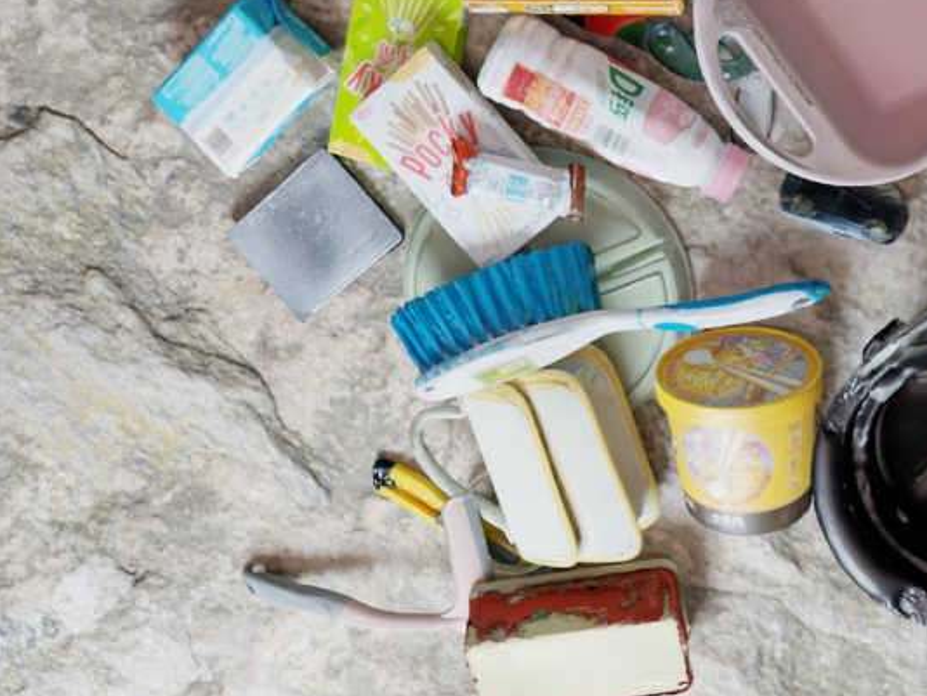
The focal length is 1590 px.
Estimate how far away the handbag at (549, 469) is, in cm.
120.4
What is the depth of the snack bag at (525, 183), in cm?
112.4
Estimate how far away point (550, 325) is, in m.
1.09
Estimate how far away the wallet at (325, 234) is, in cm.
125.2
